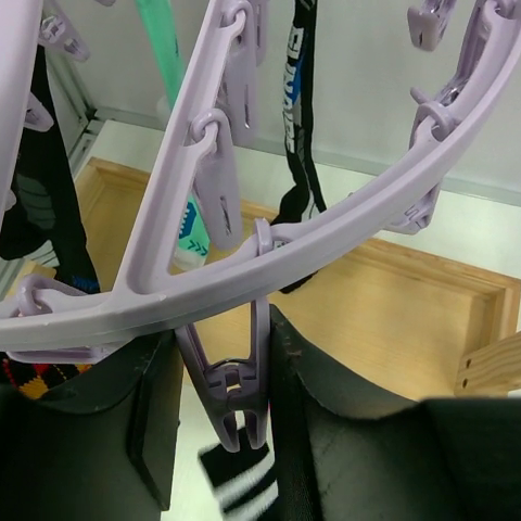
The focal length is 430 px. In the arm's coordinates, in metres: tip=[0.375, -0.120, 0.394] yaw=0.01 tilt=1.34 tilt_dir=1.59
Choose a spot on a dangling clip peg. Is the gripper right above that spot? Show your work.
Dangling clip peg: at (236, 385)
Spot straight below the gripper: (240, 425)
Gap right in the picture: about 0.005 m
Gap up in the picture: about -0.027 m (as if seen from straight overhead; perspective puts the point's pixel above the landing spot)
Picture right, in the arm's axes = (cos(yaw), sin(yaw)) = (cos(0.01), sin(0.01)) = (1.000, 0.010)
Picture up, in the arm's axes = (-sin(yaw), cos(yaw)) = (-0.010, 1.000)
Move = gap right * picture right + gap up * picture up = 0.005 * (1.000, 0.010) + (-0.027) * (-0.010, 1.000) = (0.005, -0.027) m
Goal = tip + move = (0.375, -0.120) + (0.005, -0.027) = (0.380, -0.147) m
Distance to move = sqrt(0.005^2 + (-0.027)^2) = 0.027 m
Lined up (within 0.02 m)? 0.027 >= 0.02, so no
